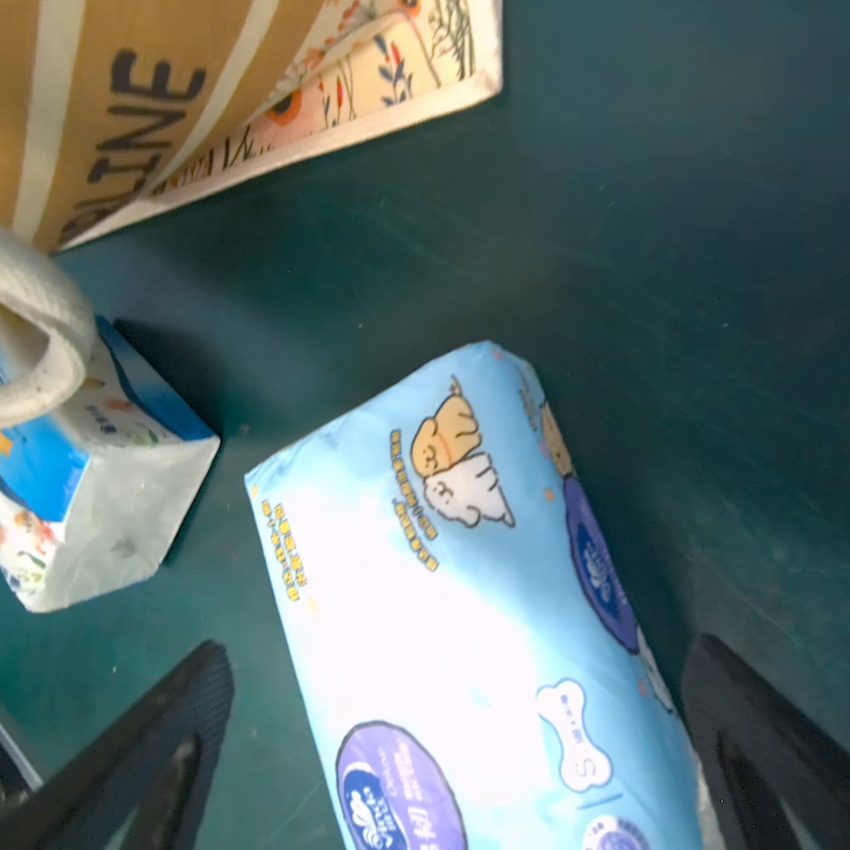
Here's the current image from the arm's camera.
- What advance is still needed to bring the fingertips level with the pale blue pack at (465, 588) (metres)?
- 0.030 m
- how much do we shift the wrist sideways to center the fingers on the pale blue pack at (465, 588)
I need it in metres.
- Right: 0.005 m
